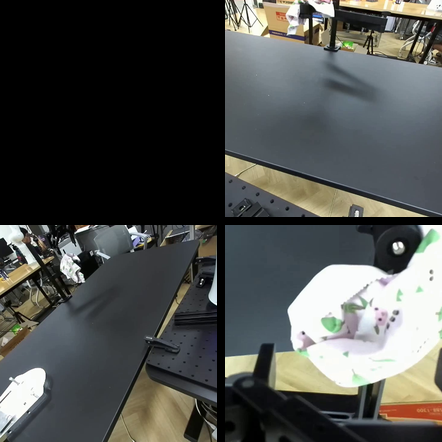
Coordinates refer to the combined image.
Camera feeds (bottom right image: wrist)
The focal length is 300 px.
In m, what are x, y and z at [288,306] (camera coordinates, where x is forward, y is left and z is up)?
(0.496, 0.076, 0.045)

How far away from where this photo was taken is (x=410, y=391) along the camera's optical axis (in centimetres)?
170.4

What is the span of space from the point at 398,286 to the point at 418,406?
1662mm

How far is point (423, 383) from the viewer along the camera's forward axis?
165.9 cm

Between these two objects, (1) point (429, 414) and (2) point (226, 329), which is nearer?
(2) point (226, 329)

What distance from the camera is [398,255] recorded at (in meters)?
0.173

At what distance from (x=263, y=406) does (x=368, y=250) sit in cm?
36.9

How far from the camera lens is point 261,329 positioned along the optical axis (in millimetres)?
528

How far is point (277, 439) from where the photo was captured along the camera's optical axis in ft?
0.312

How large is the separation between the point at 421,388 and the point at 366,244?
1.396 metres

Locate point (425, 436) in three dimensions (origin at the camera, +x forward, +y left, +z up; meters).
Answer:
(0.096, -0.028, -0.031)

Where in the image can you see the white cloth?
(377, 336)

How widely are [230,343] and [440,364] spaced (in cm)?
46.1

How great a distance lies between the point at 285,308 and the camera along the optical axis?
49.7cm

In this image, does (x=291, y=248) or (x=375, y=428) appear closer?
(x=375, y=428)

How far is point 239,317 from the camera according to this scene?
0.511 meters

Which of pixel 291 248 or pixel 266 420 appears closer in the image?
pixel 266 420

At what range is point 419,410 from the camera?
5.530 ft
